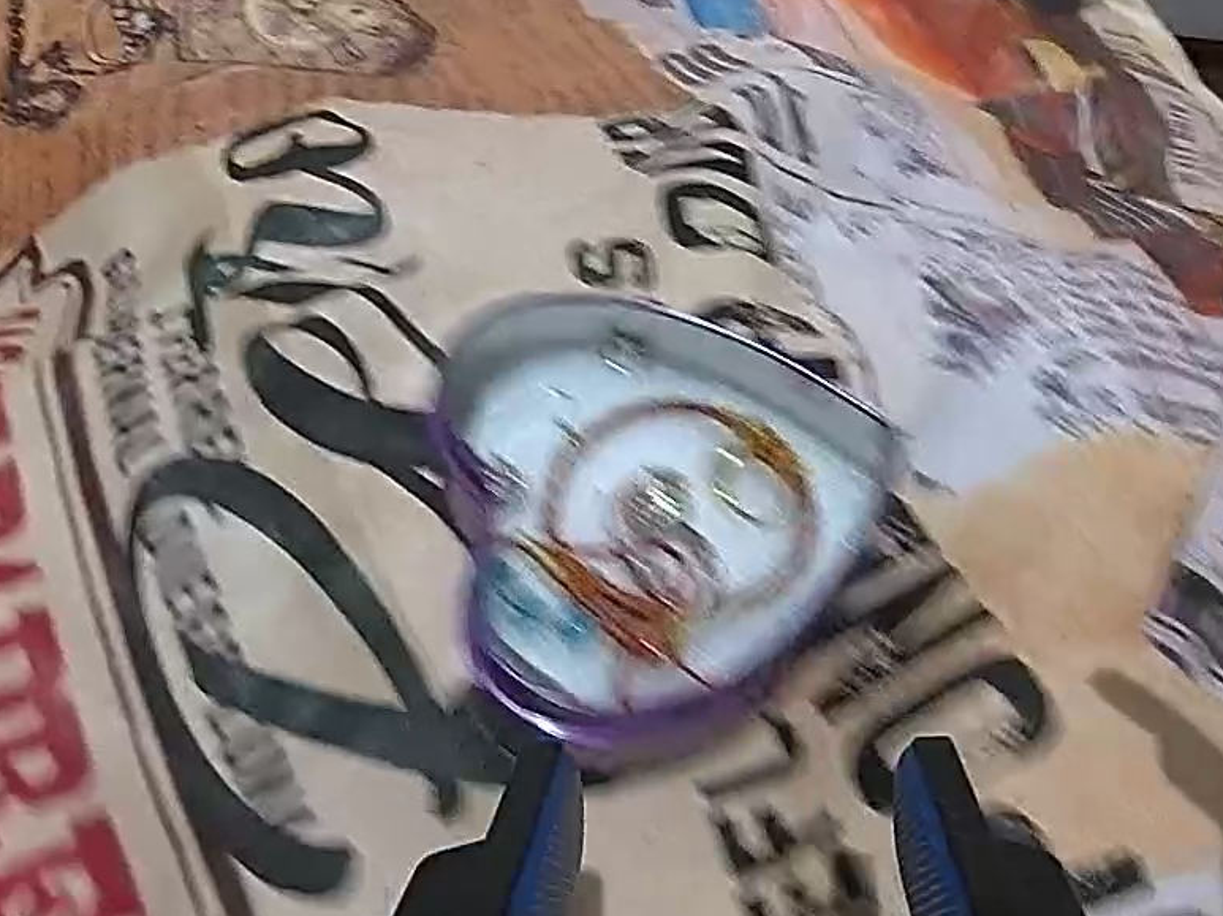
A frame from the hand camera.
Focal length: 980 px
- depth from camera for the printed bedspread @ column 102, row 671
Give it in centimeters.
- 17.2 centimeters
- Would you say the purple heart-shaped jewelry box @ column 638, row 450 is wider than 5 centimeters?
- yes
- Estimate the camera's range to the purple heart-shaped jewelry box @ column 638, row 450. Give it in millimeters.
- 212 millimeters
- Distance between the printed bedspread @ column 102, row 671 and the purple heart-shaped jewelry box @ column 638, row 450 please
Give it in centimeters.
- 12.9 centimeters
